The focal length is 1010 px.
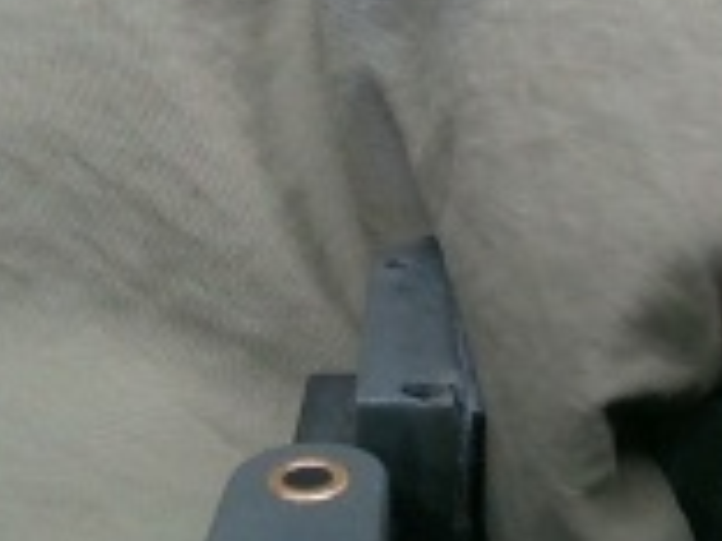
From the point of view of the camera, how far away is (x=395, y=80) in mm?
97

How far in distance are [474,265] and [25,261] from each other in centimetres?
5.1

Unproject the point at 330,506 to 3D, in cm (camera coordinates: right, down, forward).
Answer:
(-0.2, 1.6, 6.7)

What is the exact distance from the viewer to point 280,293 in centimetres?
10.3

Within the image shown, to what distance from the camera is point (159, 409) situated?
0.10 metres

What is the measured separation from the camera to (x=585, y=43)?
0.09 meters

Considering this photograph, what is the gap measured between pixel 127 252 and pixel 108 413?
0.71 inches

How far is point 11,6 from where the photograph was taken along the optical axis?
0.13 metres

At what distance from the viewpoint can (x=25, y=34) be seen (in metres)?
0.13

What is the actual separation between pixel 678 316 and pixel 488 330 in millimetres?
14

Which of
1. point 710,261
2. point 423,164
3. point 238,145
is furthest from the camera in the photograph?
point 238,145

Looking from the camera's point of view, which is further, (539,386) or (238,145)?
(238,145)

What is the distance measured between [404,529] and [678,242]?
0.03m

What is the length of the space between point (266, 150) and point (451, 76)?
30 millimetres

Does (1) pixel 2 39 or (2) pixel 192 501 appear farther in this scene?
(1) pixel 2 39

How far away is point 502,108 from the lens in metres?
0.08

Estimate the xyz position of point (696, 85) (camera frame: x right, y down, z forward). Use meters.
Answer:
(0.027, -0.015, 0.078)

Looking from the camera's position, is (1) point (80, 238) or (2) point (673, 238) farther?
(1) point (80, 238)

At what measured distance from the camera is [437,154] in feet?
0.29

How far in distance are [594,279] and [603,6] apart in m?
0.03

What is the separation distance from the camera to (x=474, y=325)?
0.257 ft

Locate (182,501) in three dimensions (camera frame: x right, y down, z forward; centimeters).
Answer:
(-1.6, 2.1, 9.2)

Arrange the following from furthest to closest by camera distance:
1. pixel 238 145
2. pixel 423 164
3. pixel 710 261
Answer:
pixel 238 145 > pixel 423 164 > pixel 710 261
